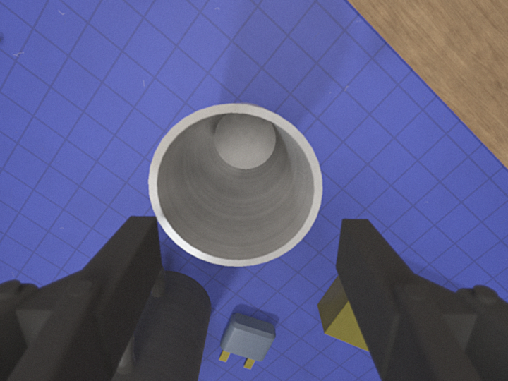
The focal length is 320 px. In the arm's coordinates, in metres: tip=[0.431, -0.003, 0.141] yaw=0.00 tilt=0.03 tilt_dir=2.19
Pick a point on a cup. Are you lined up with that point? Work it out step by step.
Cup: at (235, 185)
Where the gripper would land: (253, 157)
Gap right in the image ≈ -0.010 m
Gap up in the image ≈ -0.010 m
Image right, in the arm's axes = (cos(yaw), sin(yaw)) = (cos(0.00), sin(0.00)) = (1.000, 0.000)
Image up, in the arm's axes = (-sin(yaw), cos(yaw)) = (0.000, 1.000)
Move = gap right × image right + gap up × image up = -0.010 × (1.000, 0.000) + (-0.010) × (0.000, 1.000) = (-0.010, -0.010) m
Target = tip + move = (0.431, -0.003) + (-0.010, -0.010) = (0.421, -0.013) m
Length of the move = √((-0.010)² + (-0.010)²) = 0.014 m
Lined up (within 0.02 m)? 0.014 < 0.02, so yes
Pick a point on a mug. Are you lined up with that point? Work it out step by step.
Mug: at (168, 332)
Where the gripper would land: (253, 157)
Gap right in the image ≈ -0.050 m
Gap up in the image ≈ -0.098 m
Image right, in the arm's axes = (cos(yaw), sin(yaw)) = (cos(0.00), sin(0.00)) = (1.000, 0.000)
Image up, in the arm's axes = (-sin(yaw), cos(yaw)) = (0.000, 1.000)
Move = gap right × image right + gap up × image up = -0.050 × (1.000, 0.000) + (-0.098) × (0.000, 1.000) = (-0.050, -0.098) m
Target = tip + move = (0.431, -0.003) + (-0.050, -0.098) = (0.381, -0.101) m
Length of the move = √((-0.050)² + (-0.098)²) = 0.110 m
Lined up (within 0.02 m)? 0.110 ≥ 0.02, so no
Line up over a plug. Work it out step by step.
Plug: at (247, 339)
Where the gripper would land: (253, 157)
Gap right in the image ≈ -0.002 m
Gap up in the image ≈ -0.143 m
Image right, in the arm's axes = (cos(yaw), sin(yaw)) = (cos(0.00), sin(0.00)) = (1.000, 0.000)
Image up, in the arm's axes = (-sin(yaw), cos(yaw)) = (0.000, 1.000)
Move = gap right × image right + gap up × image up = -0.002 × (1.000, 0.000) + (-0.143) × (0.000, 1.000) = (-0.002, -0.143) m
Target = tip + move = (0.431, -0.003) + (-0.002, -0.143) = (0.429, -0.146) m
Length of the move = √((-0.002)² + (-0.143)²) = 0.143 m
Already lined up (within 0.02 m)? 0.143 ≥ 0.02, so no
